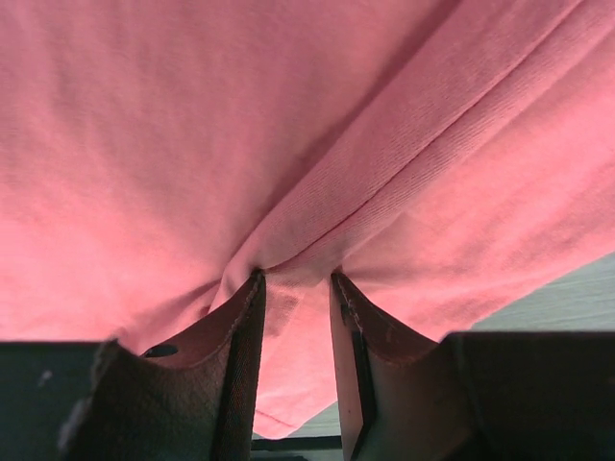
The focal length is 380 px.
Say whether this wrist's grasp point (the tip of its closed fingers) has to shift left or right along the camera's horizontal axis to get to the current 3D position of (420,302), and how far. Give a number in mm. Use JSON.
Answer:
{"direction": "right", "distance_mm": 54}

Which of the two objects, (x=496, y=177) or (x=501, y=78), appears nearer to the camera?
(x=501, y=78)

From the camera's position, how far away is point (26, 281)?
175 mm

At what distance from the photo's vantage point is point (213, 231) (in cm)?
14.6

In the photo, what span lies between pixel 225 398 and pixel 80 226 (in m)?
0.117

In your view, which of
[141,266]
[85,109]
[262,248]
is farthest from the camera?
[141,266]

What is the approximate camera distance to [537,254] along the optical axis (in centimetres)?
14.2

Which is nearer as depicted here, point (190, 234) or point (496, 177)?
point (496, 177)

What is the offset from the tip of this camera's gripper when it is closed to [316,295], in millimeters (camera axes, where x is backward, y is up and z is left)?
(-14, -9, -7)

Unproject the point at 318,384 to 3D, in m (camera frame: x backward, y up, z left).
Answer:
(-0.221, -0.089, -0.006)

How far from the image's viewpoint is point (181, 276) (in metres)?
0.166

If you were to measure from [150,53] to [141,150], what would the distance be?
0.033m

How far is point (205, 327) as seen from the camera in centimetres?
9.4

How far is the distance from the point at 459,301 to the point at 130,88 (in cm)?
15.2

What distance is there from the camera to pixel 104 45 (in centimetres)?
9.8

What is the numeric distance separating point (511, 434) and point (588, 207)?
0.128 metres

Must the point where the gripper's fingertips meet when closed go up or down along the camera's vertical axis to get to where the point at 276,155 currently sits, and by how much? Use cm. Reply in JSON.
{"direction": "up", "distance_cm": 4.3}

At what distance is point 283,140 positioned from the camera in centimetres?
11.6

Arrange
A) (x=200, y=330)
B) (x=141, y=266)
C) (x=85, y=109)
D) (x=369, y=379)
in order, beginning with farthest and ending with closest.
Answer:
(x=141, y=266) > (x=85, y=109) > (x=200, y=330) > (x=369, y=379)

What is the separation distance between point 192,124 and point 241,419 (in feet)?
0.270

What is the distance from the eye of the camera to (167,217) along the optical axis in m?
0.143

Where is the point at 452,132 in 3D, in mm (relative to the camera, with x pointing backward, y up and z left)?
(-108, 29, -41)

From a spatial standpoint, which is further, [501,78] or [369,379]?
[501,78]

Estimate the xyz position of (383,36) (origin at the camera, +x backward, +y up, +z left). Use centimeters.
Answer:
(-9.2, 4.8, -1.9)

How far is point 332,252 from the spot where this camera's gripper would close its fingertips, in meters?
0.019

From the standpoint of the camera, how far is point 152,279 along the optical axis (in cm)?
16.9

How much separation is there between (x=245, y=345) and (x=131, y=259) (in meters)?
0.095
